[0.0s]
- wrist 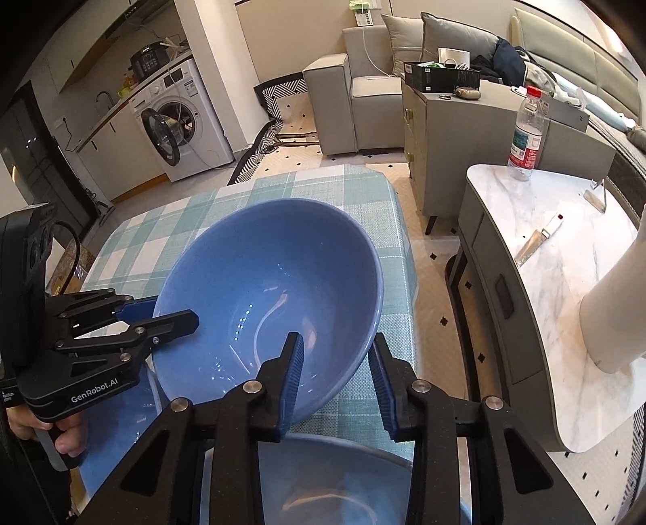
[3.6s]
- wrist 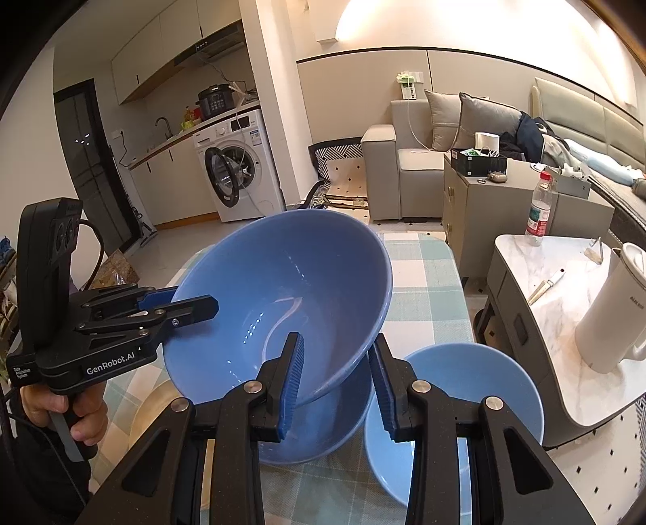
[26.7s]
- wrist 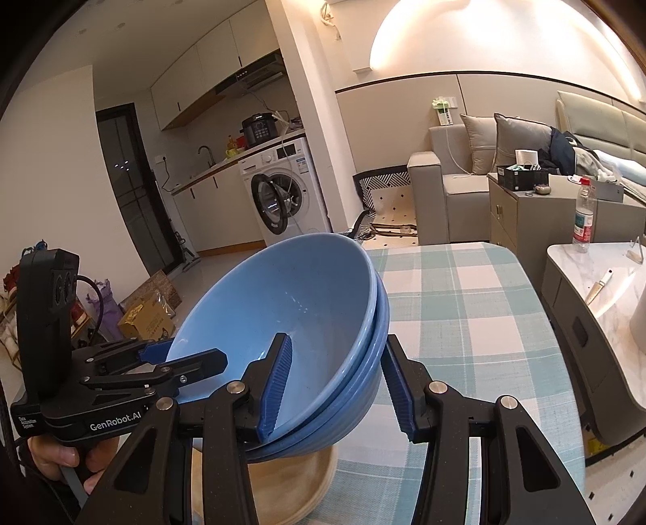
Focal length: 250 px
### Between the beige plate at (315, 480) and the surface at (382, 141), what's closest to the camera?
The beige plate at (315, 480).

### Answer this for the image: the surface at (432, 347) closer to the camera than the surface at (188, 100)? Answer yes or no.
Yes.

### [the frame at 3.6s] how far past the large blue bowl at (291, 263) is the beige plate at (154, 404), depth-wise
~4.3 cm.

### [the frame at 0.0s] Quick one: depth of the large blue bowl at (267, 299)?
~21.4 cm.

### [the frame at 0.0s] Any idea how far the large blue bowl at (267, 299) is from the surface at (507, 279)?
~36.9 cm.

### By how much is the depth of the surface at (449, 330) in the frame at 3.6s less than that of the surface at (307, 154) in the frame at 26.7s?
121.7 cm.

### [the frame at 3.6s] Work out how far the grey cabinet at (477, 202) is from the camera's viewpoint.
~65.1 cm.

